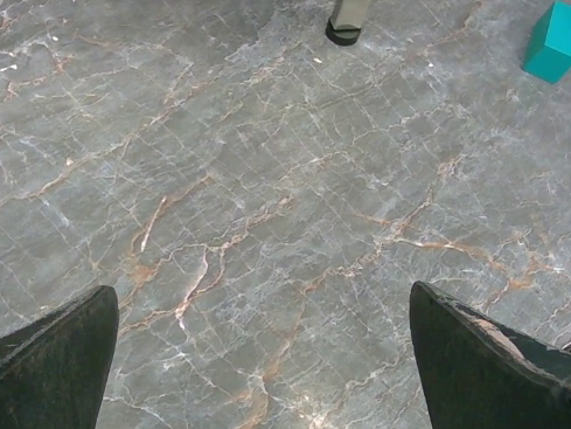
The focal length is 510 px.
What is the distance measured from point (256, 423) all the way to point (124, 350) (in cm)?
7.1

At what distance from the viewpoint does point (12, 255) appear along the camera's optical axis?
245 mm

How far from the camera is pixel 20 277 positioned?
0.790ft

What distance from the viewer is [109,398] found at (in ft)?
0.734

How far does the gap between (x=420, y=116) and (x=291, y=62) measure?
0.297ft

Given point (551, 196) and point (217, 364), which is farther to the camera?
point (551, 196)

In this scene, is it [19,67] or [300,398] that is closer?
[300,398]

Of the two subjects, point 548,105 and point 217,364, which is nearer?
point 217,364

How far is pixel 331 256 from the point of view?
10.82 inches

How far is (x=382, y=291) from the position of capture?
0.271 meters

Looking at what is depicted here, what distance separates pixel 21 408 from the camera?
0.087 m

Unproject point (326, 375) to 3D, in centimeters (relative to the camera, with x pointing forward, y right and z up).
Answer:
(24.6, 2.0, -7.9)

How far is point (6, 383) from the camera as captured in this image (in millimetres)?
83

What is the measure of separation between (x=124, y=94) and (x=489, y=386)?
0.265 metres

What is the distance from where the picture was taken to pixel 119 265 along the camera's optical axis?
0.252m

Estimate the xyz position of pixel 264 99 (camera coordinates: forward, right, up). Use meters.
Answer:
(0.314, -0.013, 0.070)

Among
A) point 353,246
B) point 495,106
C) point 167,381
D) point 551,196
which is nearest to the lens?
point 167,381

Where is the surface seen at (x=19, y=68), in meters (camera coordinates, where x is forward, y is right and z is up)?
(0.294, -0.157, 0.086)

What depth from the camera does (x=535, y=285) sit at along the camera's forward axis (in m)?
0.289

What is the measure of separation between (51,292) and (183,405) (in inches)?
3.32

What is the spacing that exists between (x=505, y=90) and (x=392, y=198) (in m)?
0.128

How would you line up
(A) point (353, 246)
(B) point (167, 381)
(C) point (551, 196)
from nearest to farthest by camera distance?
(B) point (167, 381)
(A) point (353, 246)
(C) point (551, 196)

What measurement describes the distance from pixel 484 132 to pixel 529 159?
33 millimetres
